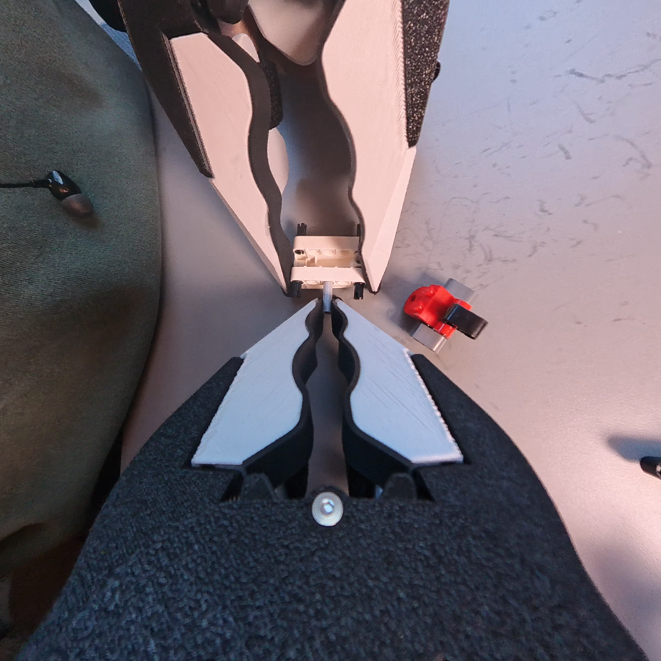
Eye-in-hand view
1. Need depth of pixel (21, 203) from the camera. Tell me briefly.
Pixel (21, 203) is at a depth of 134 mm.
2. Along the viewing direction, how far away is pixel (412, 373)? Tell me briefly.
The estimated depth of pixel (412, 373) from the camera is 89 mm.
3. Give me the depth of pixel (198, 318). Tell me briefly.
From where the picture was taken, pixel (198, 318) is about 177 mm away.
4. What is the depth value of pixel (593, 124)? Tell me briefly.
From the lens, pixel (593, 124) is about 128 mm away.
